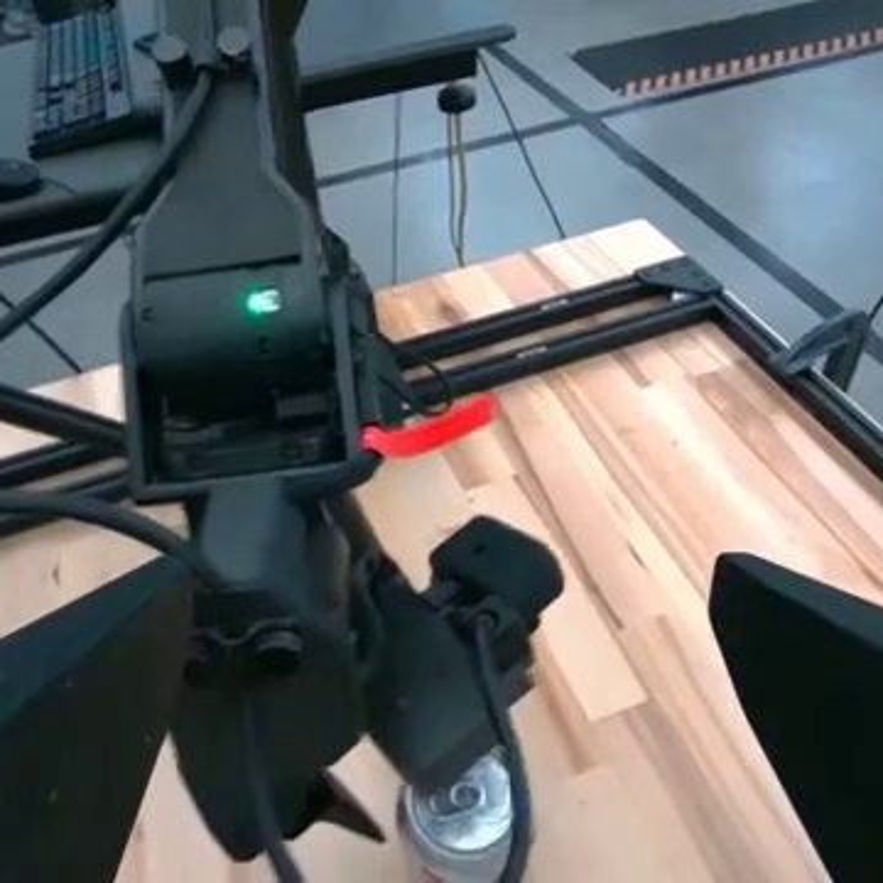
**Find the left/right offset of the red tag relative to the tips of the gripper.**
Left: 1.0 cm

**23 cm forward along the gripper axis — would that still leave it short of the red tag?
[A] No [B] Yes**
[A]

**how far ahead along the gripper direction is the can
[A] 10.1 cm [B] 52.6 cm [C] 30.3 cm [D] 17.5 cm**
[D]

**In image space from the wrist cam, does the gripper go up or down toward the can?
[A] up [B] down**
[B]

